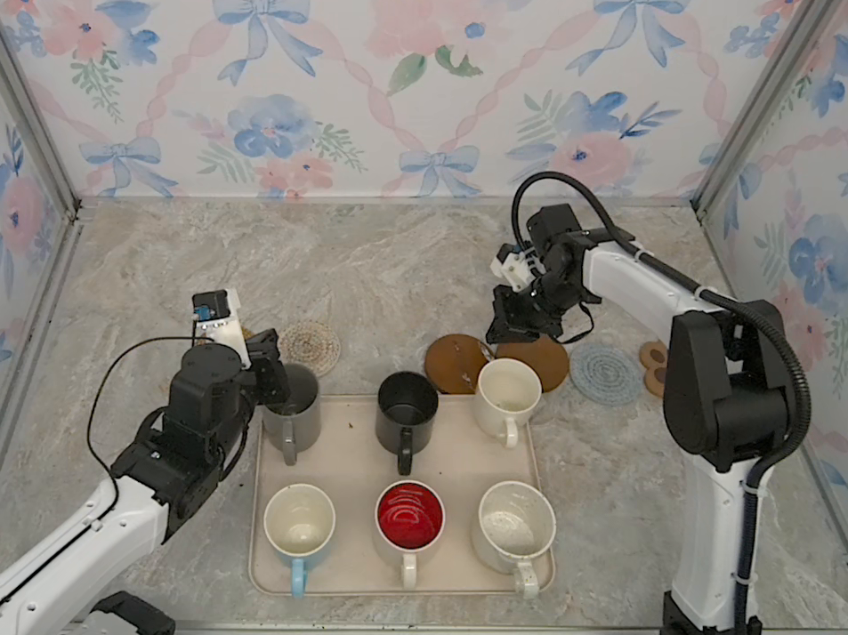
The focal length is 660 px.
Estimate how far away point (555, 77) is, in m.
1.068
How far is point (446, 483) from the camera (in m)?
0.899
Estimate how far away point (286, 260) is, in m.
1.145
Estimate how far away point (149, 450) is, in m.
0.621
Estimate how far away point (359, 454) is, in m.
0.924
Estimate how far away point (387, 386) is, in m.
0.884
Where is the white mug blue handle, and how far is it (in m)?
(299, 521), 0.844 m
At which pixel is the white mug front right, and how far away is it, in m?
(515, 521), 0.853 m
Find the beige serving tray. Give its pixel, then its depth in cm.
(462, 461), 91.8 cm
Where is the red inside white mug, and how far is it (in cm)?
(410, 514), 85.4 cm
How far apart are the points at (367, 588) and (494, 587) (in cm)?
15.4
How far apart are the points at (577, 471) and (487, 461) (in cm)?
12.4
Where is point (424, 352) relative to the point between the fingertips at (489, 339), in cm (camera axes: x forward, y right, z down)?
2.6, -9.6, 2.3
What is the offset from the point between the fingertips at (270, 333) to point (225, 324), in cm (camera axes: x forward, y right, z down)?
-10.8, -3.6, -2.0
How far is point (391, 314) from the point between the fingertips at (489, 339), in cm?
16.5
